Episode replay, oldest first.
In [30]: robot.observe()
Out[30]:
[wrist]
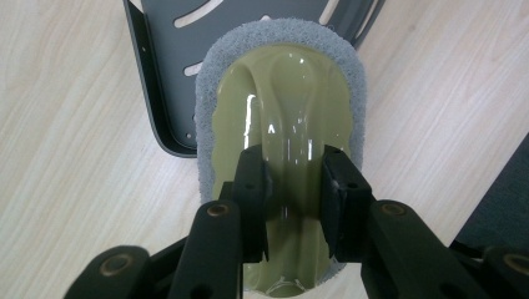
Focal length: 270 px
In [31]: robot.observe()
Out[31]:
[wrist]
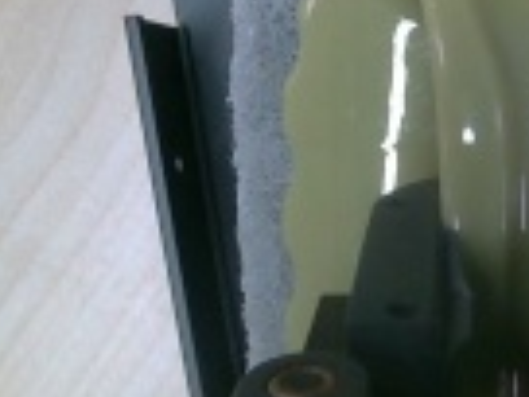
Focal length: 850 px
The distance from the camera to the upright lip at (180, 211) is 198 millimetres.
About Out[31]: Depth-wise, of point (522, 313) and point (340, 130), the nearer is point (522, 313).
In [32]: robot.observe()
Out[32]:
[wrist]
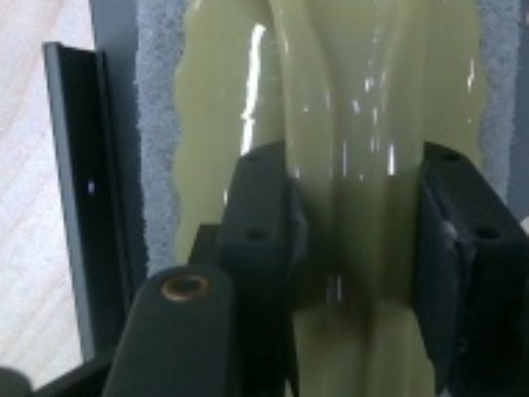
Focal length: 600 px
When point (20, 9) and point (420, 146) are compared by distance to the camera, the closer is point (420, 146).
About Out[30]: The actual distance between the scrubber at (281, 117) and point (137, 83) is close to 188 millimetres.
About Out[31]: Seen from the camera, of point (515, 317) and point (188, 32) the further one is point (188, 32).
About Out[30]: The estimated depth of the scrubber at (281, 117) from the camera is 92 millimetres.
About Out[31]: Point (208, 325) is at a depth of 205 millimetres.
